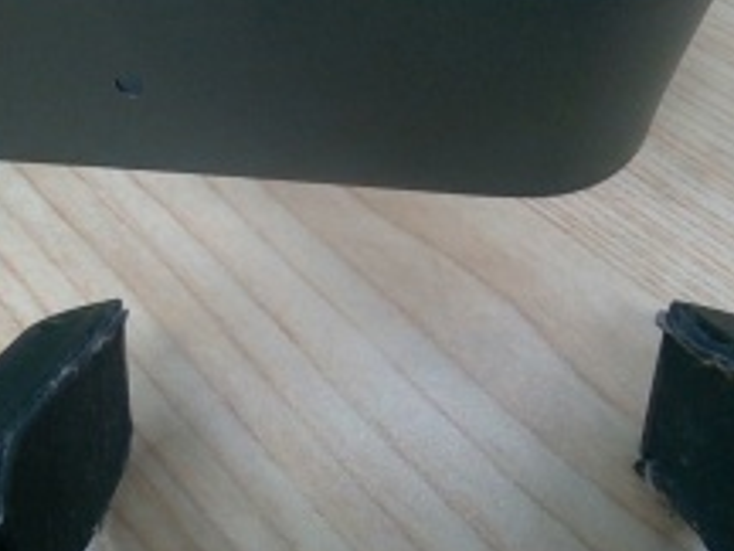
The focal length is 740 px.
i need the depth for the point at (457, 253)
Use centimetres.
12.2 centimetres
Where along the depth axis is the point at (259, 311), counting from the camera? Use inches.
4.5 inches
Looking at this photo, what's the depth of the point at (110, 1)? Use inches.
3.9 inches
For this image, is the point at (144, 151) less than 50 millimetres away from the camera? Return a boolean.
false
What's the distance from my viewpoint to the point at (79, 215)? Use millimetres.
123 millimetres
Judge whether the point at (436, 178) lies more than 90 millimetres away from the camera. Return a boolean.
true
